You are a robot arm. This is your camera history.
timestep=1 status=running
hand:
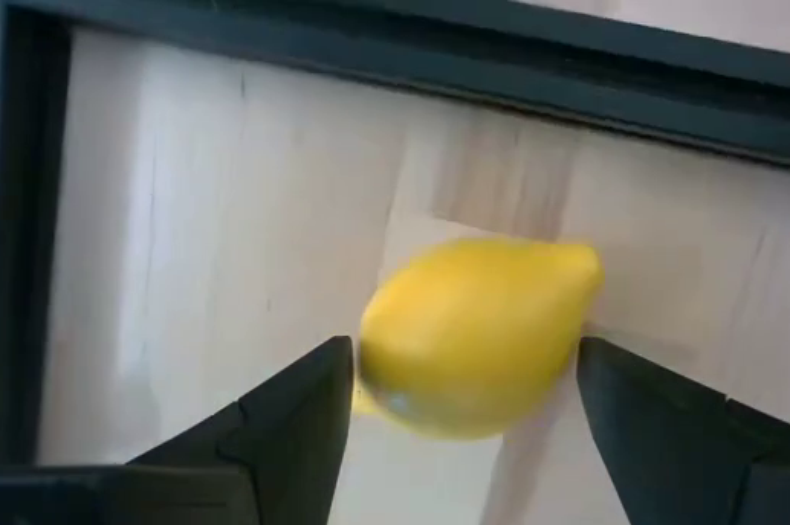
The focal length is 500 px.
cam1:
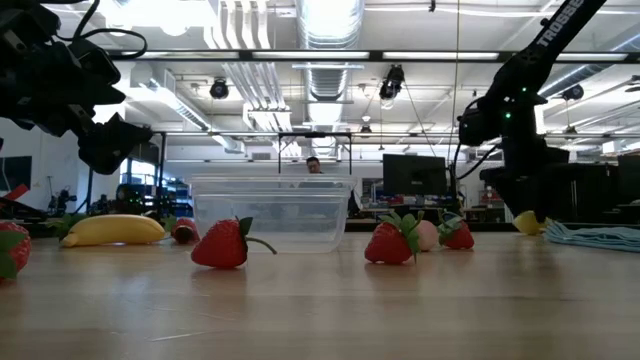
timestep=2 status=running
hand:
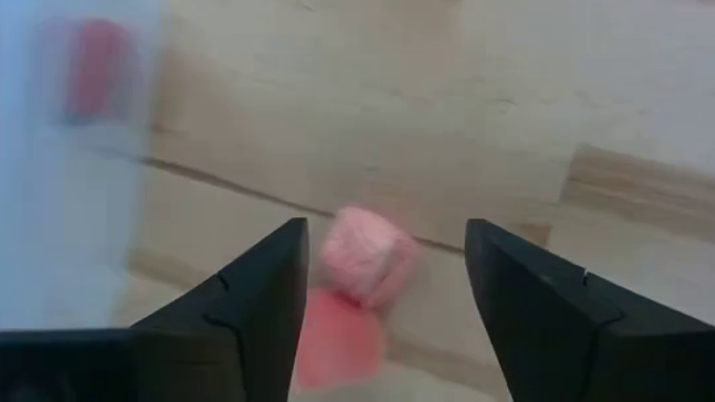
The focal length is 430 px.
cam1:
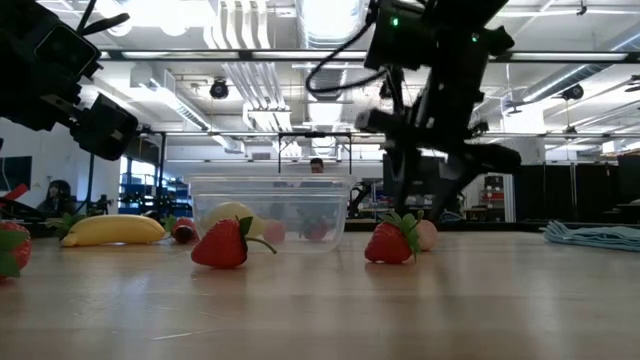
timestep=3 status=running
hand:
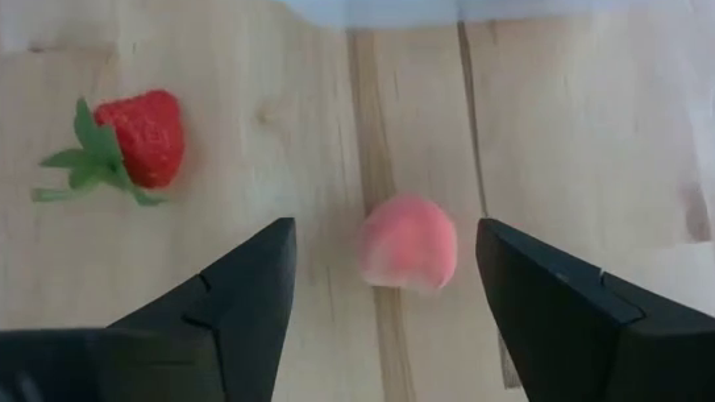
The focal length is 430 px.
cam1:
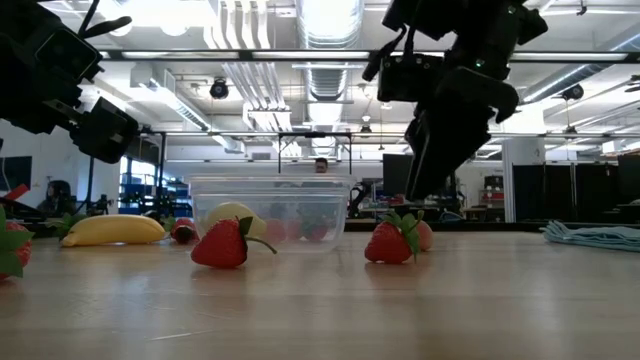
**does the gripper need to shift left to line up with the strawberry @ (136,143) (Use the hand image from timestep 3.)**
yes

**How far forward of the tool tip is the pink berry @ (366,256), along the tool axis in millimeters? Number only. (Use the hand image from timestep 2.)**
15

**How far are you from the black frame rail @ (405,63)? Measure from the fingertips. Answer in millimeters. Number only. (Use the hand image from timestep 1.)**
68

